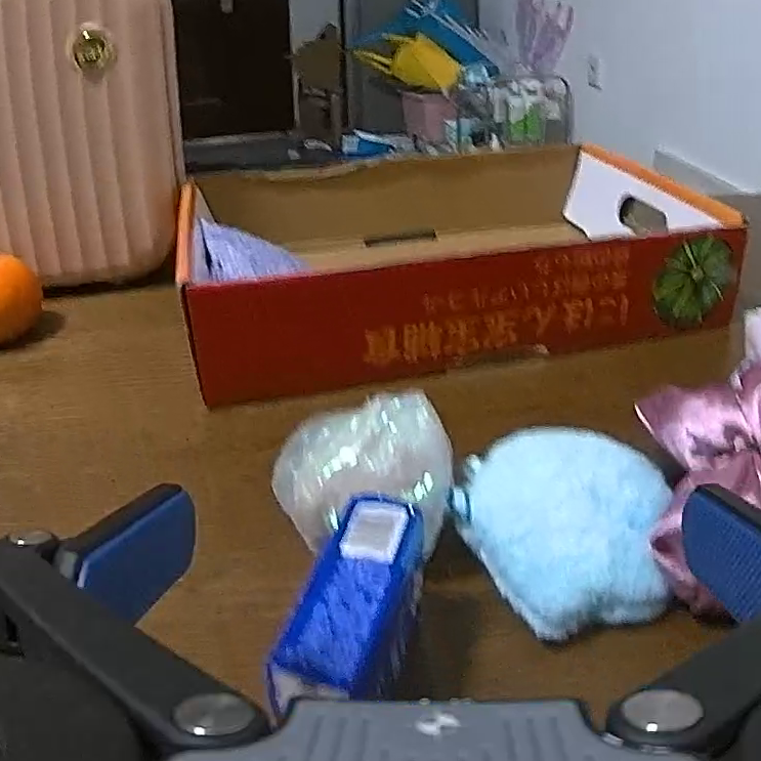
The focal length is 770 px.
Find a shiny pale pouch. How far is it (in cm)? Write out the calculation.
Position in the image: (364, 459)
Endpoints: (273, 468), (454, 475)
Apparent size = sqrt((454 - 273)^2 + (475 - 468)^2) = 181 px
Physical size ≈ 6.5 cm
Distance from the camera = focal length * physical size / apparent size = 770 * 6.5 / 181 = 27.7 cm
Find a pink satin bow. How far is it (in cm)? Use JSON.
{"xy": [737, 428], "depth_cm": 25.9}
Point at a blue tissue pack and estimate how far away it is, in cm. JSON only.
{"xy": [353, 592], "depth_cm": 19.4}
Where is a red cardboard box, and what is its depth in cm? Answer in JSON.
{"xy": [466, 305], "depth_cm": 39.2}
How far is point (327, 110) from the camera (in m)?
4.082
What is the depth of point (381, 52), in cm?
279.0
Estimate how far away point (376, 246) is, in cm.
59.6
